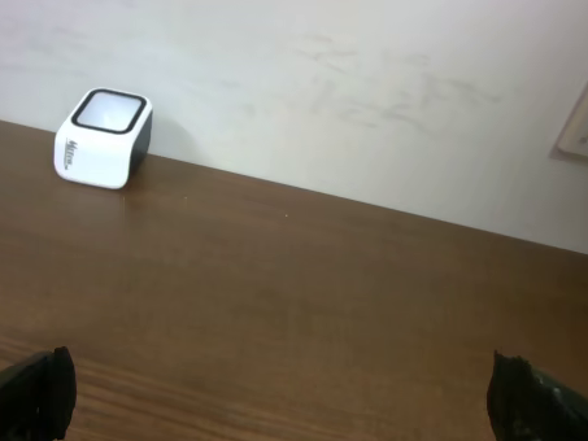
Input: From the viewpoint of this shot, is point 140,204 under 230mm away?
Output: no
Input: What's the camera depth reading for point 207,158?
Output: 628mm
Input: What is the distance between the camera and point 175,376?
Output: 293mm
Input: Guess how far point 449,392 is from the lens.
Output: 343mm
Input: Point 421,387 or point 146,22, farther from camera?
Output: point 146,22
Input: Find the distance between point 270,97 and the camera.
Output: 582mm
Input: Checking: how far is point 270,97 from point 449,392?
Output: 420mm
